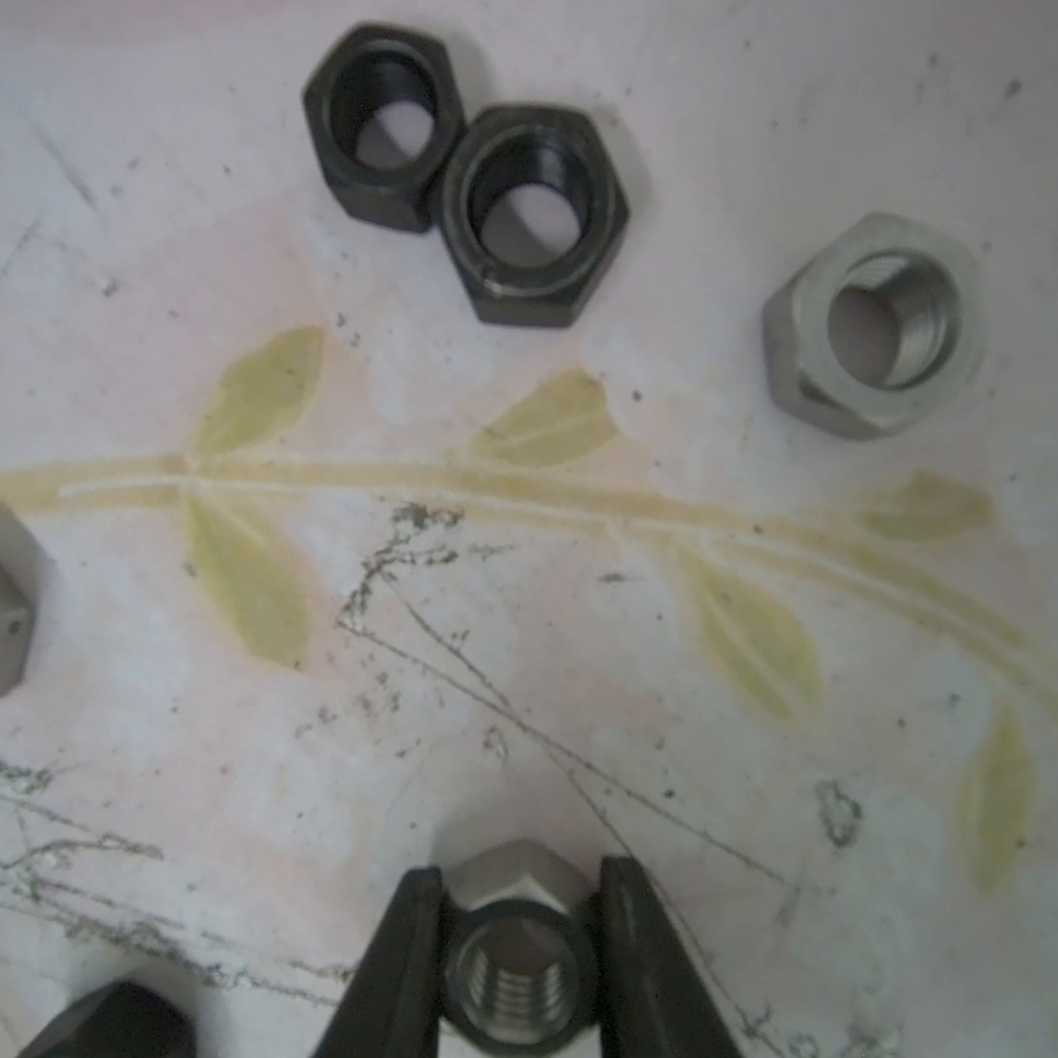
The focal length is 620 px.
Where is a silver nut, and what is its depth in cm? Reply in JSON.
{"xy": [893, 260], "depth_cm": 8.3}
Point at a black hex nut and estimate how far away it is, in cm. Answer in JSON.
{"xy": [111, 1056], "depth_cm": 9.1}
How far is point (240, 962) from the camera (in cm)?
10.1
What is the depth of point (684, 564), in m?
0.095
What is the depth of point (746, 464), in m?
0.094
